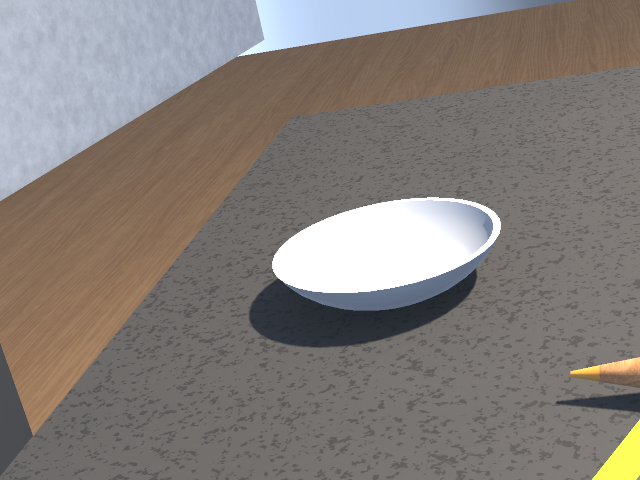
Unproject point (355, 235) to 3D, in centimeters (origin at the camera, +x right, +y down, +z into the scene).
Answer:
(1.6, -0.2, 46.8)

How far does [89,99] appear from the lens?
413.3cm

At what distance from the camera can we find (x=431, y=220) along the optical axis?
18.22 inches

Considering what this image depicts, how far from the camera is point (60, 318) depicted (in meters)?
2.54

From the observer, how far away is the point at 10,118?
12.179 feet

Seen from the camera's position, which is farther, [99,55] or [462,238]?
[99,55]

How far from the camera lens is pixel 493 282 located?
0.42 meters

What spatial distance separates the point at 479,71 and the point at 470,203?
3.58 meters

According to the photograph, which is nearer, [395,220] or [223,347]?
[223,347]

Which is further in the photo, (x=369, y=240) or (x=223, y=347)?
(x=369, y=240)

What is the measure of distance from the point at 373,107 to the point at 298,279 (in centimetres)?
30.2

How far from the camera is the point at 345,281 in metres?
0.44

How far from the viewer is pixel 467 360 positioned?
367 millimetres

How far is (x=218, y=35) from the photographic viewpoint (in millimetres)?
5086

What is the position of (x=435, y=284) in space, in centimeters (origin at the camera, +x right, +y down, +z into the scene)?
(4.3, 1.6, 39.3)

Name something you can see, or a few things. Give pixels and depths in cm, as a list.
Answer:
- bowl [388,253]: 46.0 cm

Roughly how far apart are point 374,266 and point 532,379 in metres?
0.12

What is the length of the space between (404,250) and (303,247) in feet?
0.14
